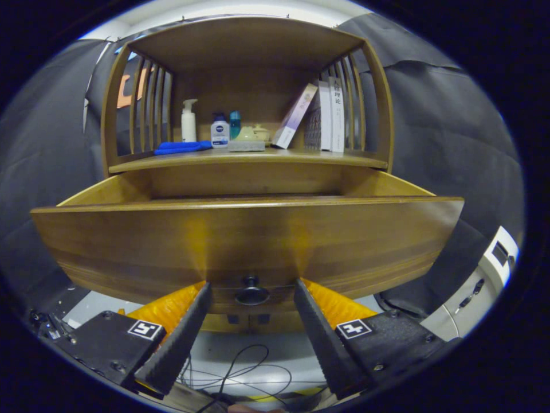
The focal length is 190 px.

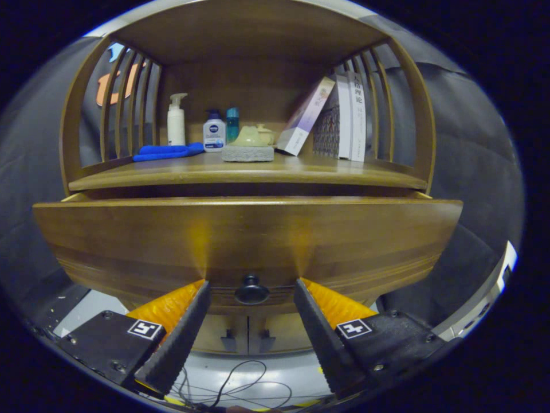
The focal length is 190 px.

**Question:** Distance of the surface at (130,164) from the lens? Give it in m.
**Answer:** 0.276

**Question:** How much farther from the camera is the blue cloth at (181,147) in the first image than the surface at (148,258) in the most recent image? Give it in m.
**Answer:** 0.322

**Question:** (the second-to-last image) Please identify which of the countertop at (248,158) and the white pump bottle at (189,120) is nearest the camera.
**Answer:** countertop

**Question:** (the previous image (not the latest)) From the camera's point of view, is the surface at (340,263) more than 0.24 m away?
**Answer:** no

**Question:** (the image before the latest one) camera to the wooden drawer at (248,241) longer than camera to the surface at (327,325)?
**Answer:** yes

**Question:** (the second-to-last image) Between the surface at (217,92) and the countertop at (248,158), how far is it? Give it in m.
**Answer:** 0.450

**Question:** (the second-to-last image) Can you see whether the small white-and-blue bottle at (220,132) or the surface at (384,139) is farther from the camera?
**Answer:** small white-and-blue bottle at (220,132)

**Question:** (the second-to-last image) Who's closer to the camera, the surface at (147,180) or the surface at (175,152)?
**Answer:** surface at (147,180)

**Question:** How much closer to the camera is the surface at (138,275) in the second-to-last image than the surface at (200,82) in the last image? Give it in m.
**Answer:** 0.274

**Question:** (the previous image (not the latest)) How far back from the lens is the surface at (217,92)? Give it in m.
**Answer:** 0.508

